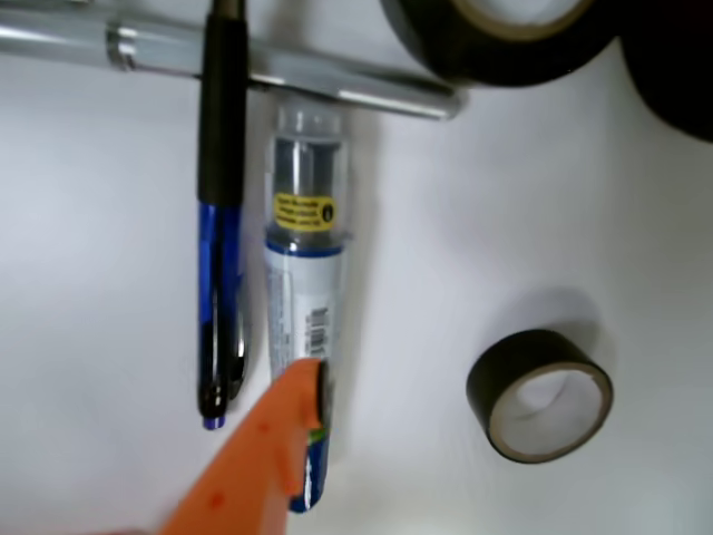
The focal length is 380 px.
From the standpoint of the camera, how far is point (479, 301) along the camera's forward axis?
0.430 ft

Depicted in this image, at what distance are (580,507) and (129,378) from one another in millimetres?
212

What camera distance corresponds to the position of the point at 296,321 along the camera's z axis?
0.327 feet

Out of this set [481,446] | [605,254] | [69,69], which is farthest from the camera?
[481,446]

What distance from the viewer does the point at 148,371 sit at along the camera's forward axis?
0.121 meters

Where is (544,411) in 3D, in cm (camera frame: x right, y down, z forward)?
(7.2, 5.7, 15.7)

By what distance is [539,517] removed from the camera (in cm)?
18.8

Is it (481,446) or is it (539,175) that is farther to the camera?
(481,446)

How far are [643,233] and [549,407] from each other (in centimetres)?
7.6

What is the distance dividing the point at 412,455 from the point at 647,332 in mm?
105

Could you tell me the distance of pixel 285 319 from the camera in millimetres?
100

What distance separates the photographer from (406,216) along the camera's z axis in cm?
11.5

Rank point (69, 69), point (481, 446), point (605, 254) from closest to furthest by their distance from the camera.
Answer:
1. point (69, 69)
2. point (605, 254)
3. point (481, 446)

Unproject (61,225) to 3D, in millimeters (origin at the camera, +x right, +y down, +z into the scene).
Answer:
(-82, -13, 101)

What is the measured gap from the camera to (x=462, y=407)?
15.0 centimetres

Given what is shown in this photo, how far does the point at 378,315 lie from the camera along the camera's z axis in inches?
5.01

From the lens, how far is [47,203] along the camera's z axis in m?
0.099

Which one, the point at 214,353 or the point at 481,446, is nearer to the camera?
the point at 214,353

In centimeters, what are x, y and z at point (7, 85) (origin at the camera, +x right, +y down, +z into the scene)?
(-8.6, -4.5, 8.8)

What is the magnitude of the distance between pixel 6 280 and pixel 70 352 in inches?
1.05

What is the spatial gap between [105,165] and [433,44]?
86 millimetres

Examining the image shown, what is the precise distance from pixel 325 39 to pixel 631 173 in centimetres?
10.1

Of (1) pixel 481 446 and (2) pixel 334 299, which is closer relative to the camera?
(2) pixel 334 299
